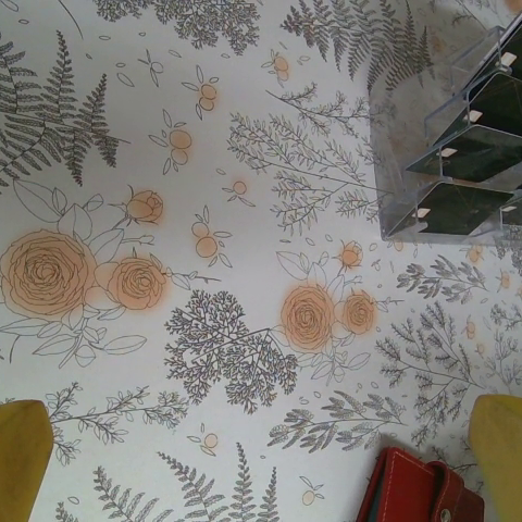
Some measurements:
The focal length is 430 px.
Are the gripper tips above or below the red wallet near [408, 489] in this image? Above
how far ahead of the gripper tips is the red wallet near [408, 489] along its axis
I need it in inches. 4.1 in
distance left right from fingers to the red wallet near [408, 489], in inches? Right by 3.8 in
